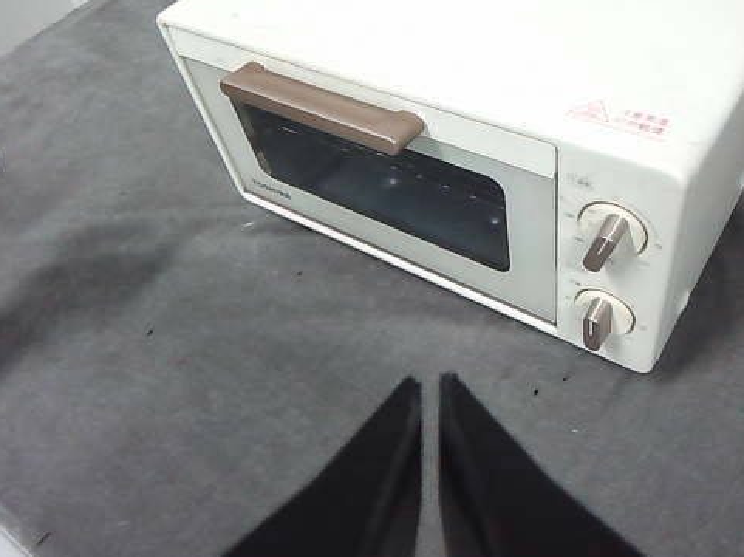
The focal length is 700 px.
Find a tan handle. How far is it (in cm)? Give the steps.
Pixel: (372, 126)
Opposite edges: (314, 127), (325, 92)
Size in pixels = sqrt((325 - 314)^2 + (127 - 92)^2) = 37 px
True size: about 2.2 cm
Distance from the camera = focal length * true size / size in pixels = 700 * 2.2 / 37 = 41.6 cm
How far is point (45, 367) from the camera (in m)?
0.541
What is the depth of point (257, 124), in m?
0.517
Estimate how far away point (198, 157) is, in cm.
68.8
